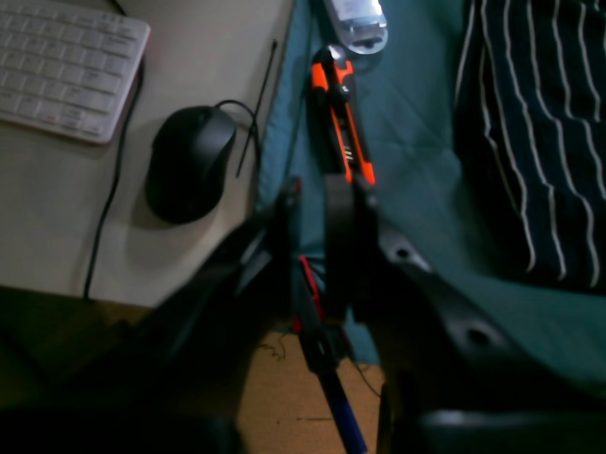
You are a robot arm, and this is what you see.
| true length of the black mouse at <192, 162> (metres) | 0.103 |
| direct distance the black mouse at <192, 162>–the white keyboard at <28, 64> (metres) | 0.196 |
